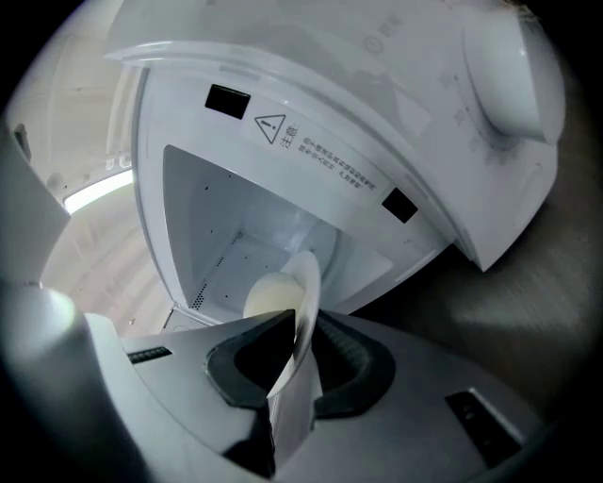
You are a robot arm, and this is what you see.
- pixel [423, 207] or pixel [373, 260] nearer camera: Pixel [423, 207]
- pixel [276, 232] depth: 425 millimetres
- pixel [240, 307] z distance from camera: 269 millimetres
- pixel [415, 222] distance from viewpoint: 72 millimetres
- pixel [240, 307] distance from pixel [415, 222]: 319 millimetres
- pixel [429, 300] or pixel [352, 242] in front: Pixel [429, 300]
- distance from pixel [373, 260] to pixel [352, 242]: 40 millimetres
